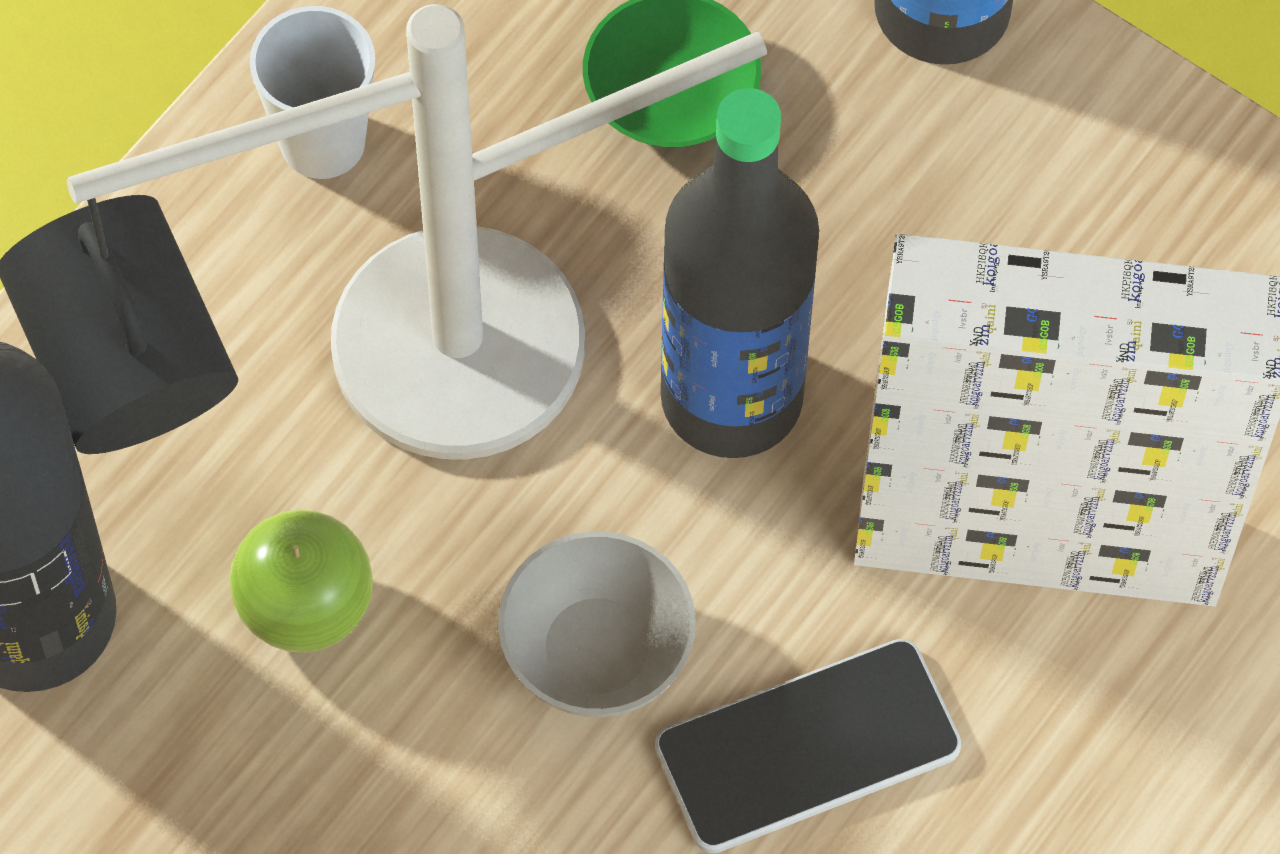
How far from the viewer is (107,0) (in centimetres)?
311.7

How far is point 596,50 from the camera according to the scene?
232.0 cm

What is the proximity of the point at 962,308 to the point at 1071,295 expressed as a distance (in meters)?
0.051

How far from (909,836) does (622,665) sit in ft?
0.563

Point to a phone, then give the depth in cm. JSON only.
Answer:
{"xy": [807, 745], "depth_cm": 216.2}

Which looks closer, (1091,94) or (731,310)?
(731,310)

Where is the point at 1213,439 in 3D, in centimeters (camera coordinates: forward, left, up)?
(202.4, -27.3, -0.6)

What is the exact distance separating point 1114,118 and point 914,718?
374 millimetres

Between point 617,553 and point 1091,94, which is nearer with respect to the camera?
point 617,553

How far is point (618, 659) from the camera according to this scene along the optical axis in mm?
2186

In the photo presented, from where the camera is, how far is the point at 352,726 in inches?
85.58

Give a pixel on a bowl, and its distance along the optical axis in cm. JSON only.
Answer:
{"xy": [657, 48], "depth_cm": 233.9}

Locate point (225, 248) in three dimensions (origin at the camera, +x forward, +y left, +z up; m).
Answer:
(2.289, 0.223, 0.096)

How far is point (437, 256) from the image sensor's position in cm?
214.4

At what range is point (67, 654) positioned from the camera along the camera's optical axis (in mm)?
2154

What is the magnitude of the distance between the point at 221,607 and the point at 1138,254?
1.732ft

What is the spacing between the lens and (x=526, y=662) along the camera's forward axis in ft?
7.130

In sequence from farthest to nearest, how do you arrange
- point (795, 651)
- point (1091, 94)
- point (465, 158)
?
point (1091, 94) > point (795, 651) > point (465, 158)

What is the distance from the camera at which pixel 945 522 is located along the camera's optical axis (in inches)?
84.62
